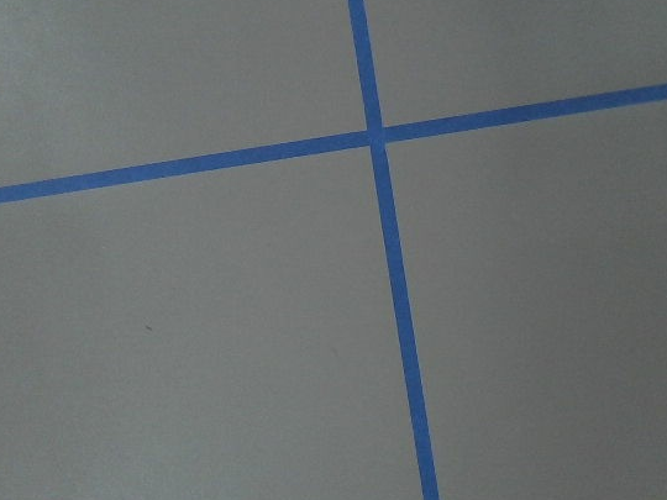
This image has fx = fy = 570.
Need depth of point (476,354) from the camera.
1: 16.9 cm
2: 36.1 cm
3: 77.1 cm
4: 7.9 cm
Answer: 2: 36.1 cm
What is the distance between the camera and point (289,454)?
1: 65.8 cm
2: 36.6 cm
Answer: 2: 36.6 cm
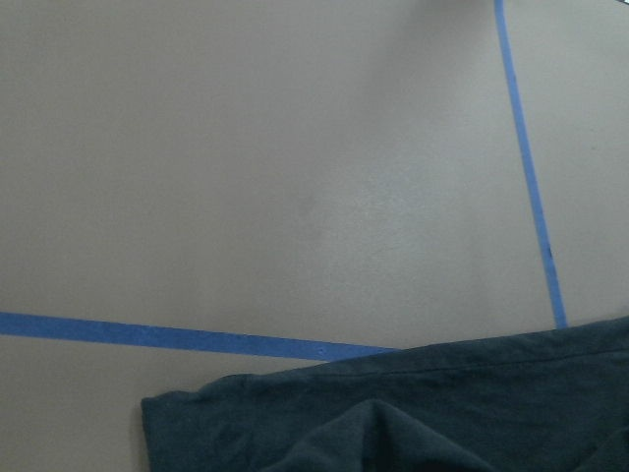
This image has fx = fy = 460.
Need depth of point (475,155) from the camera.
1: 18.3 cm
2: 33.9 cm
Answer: 2: 33.9 cm
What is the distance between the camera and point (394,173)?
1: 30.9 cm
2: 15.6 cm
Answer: 1: 30.9 cm
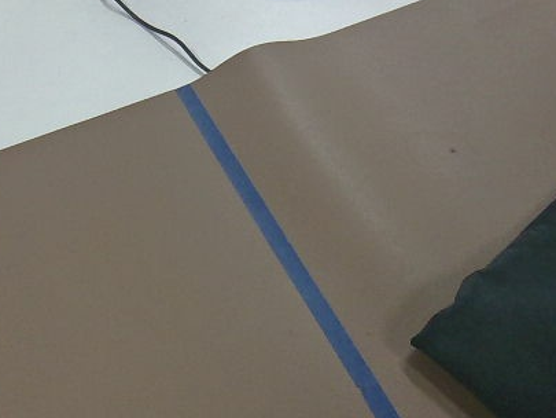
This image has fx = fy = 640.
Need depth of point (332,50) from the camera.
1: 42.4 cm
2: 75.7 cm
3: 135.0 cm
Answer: 1: 42.4 cm
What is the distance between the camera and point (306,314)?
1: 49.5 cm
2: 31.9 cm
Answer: 2: 31.9 cm
